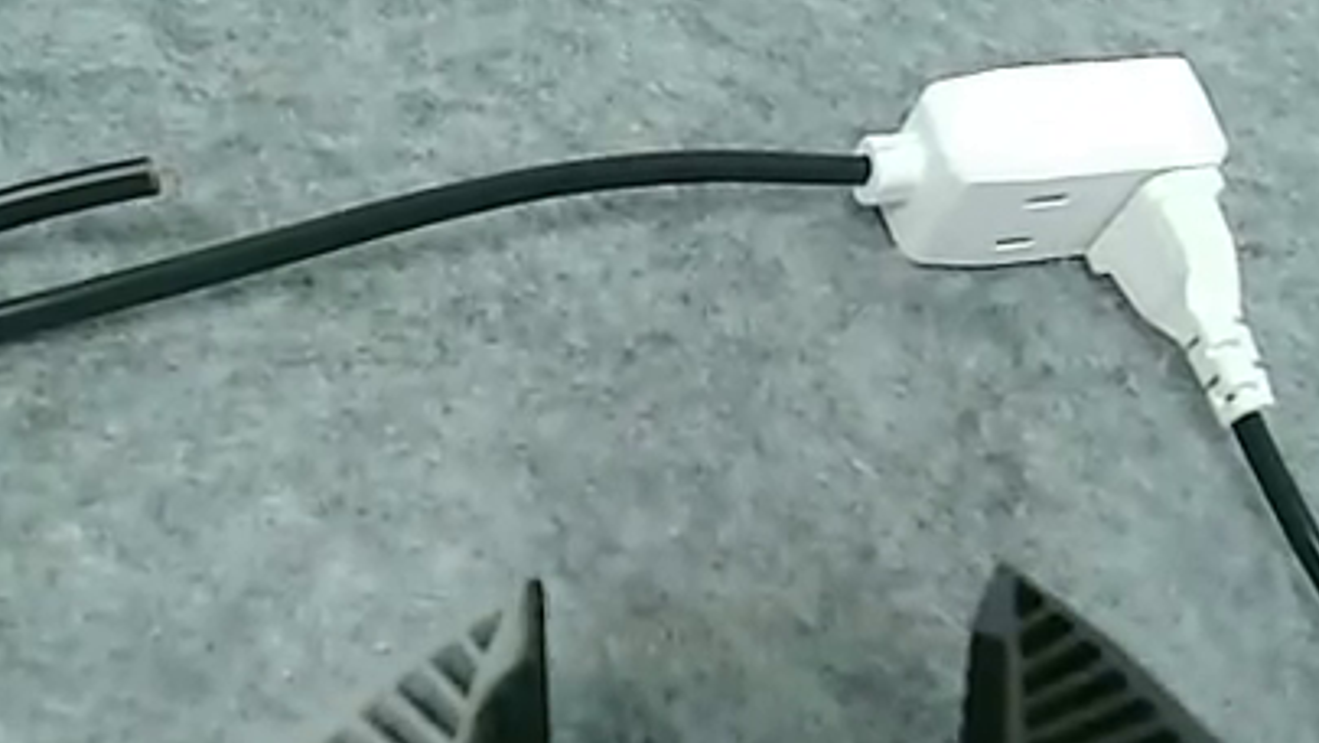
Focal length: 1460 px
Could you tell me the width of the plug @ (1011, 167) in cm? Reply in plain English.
It's about 2.8 cm across.

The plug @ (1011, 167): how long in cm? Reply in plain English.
close to 5.0 cm

